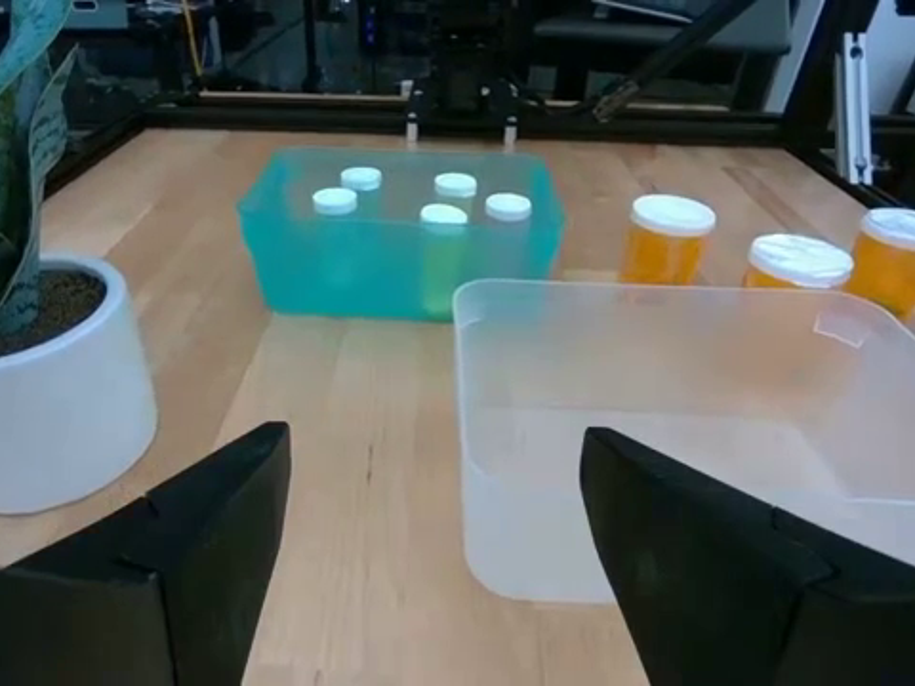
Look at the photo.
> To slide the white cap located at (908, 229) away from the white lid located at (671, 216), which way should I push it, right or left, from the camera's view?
right
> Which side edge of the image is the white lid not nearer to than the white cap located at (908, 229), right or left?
right
